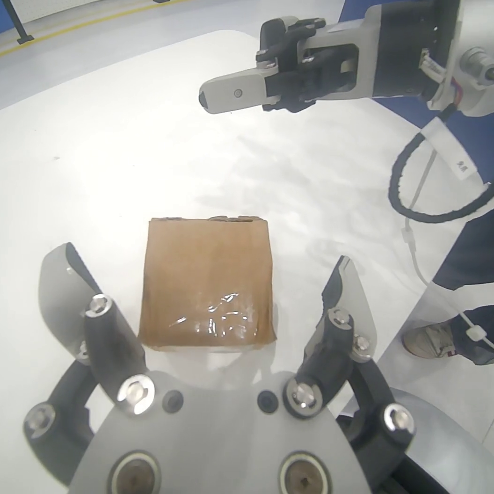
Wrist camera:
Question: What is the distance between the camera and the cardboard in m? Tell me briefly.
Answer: The depth is 0.134 m.

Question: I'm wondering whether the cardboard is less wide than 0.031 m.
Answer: no

